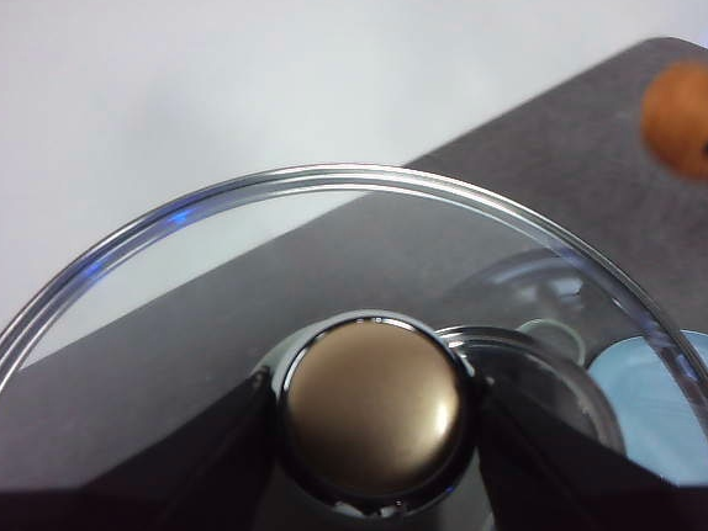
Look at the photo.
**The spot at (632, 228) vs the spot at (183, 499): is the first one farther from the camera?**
yes

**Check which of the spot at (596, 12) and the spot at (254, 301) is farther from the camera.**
the spot at (596, 12)

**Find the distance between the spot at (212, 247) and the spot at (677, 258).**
26.0in

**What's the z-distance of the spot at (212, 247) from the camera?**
34.5in

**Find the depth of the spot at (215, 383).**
28.7in

